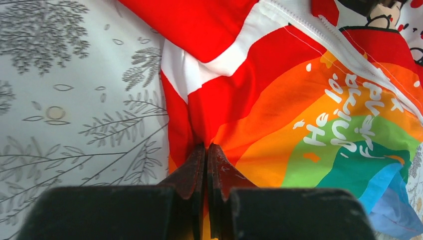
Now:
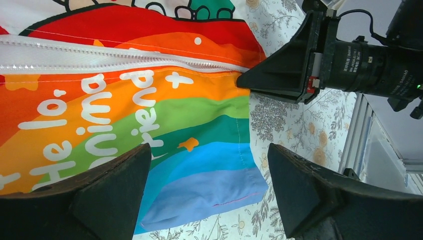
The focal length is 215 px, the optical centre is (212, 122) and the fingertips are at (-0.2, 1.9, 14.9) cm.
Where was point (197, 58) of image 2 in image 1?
[406, 96]
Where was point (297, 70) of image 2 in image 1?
out of view
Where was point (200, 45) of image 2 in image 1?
[415, 87]
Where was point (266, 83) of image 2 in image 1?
out of view
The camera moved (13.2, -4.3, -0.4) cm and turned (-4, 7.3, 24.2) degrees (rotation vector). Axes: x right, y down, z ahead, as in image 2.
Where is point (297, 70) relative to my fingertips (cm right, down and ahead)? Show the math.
In image 1: out of view, so can't triangulate
Depth by eye ≈ 25.3 cm
Right of the camera = (x − centre x) × depth / focal length = (297 − 212) × 25.3 / 215 = 10.0 cm
Down from the camera = (y − centre y) × depth / focal length = (70 − 122) × 25.3 / 215 = -6.1 cm
From the fingertips = (right, down, depth) − fingertips = (10.0, -6.1, 25.3) − (-0.2, 1.9, 14.9) = (10.2, -8.0, 10.4) cm
Is that point where the fingertips would close? no
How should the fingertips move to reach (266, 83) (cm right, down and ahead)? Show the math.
In image 1: out of view, so can't triangulate
Depth by eye ≈ 26.2 cm
Right of the camera = (x − centre x) × depth / focal length = (266 − 212) × 26.2 / 215 = 6.6 cm
Down from the camera = (y − centre y) × depth / focal length = (83 − 122) × 26.2 / 215 = -4.8 cm
From the fingertips = (right, down, depth) − fingertips = (6.6, -4.8, 26.2) − (-0.2, 1.9, 14.9) = (6.8, -6.7, 11.3) cm
Is that point where the fingertips would close? no
